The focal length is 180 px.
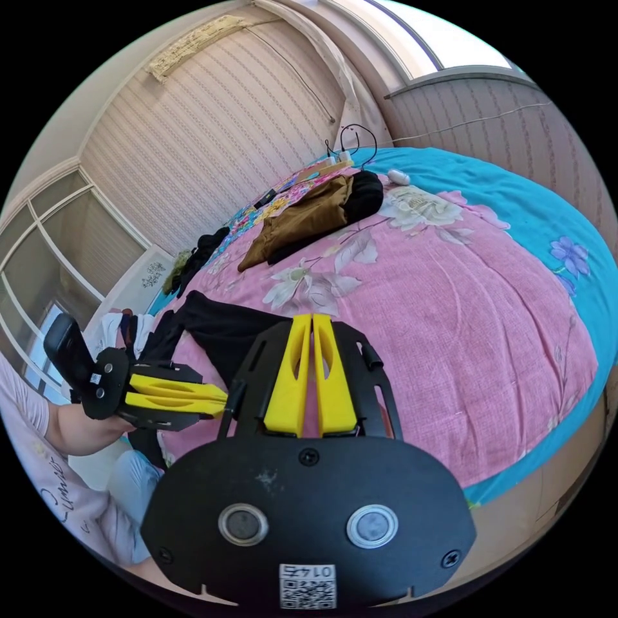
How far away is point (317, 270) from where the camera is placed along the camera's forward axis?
0.816 ft

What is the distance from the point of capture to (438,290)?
5.39 inches

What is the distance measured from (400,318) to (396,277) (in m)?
0.052

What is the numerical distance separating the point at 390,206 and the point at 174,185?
6.734 feet

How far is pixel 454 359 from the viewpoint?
10.0 cm

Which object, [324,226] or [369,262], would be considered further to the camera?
[324,226]

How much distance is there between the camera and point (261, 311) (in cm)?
26.3

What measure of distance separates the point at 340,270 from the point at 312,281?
4.2cm

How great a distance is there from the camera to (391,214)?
0.794 feet

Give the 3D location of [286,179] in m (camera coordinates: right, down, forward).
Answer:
(-0.186, -1.057, 1.174)

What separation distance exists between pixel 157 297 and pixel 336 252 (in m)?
1.925

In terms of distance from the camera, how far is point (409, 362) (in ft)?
0.391

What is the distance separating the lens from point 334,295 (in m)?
0.204

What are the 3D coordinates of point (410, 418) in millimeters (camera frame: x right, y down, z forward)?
(65, 67, 96)

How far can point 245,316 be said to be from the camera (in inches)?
10.85

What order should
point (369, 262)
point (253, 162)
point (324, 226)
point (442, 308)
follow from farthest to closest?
1. point (253, 162)
2. point (324, 226)
3. point (369, 262)
4. point (442, 308)

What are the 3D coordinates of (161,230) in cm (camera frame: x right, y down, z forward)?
(-168.1, -95.9, 148.4)

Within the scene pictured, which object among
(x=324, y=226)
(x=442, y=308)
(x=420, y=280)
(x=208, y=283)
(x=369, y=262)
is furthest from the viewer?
(x=208, y=283)

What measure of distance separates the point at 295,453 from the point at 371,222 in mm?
298

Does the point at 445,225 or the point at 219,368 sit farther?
the point at 219,368

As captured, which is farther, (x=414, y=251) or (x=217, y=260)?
(x=217, y=260)

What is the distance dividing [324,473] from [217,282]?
1.834 feet

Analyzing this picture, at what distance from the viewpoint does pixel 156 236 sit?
1515 millimetres
